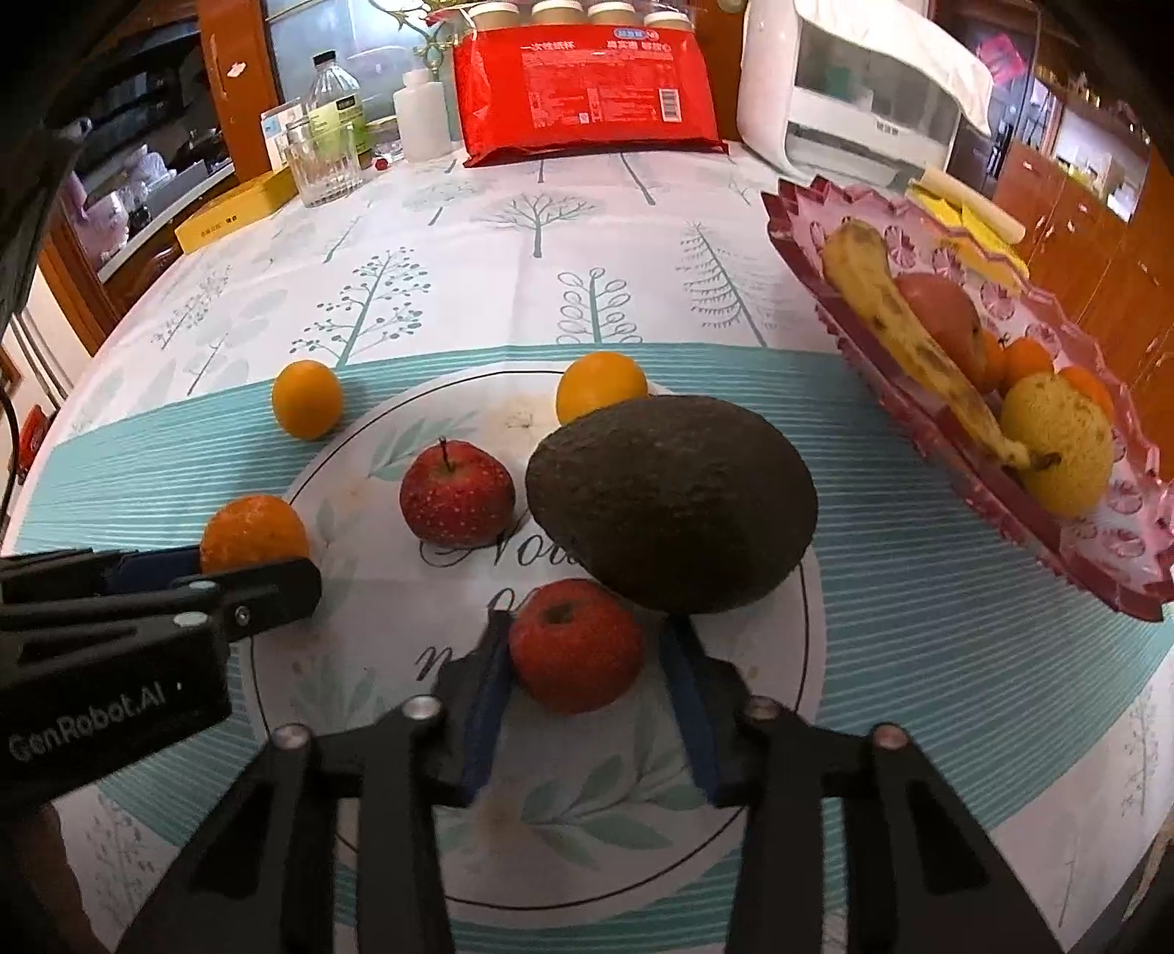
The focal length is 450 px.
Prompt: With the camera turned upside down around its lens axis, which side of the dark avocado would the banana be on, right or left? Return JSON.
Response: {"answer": "left"}

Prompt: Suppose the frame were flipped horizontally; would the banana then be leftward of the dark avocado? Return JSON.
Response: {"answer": "yes"}

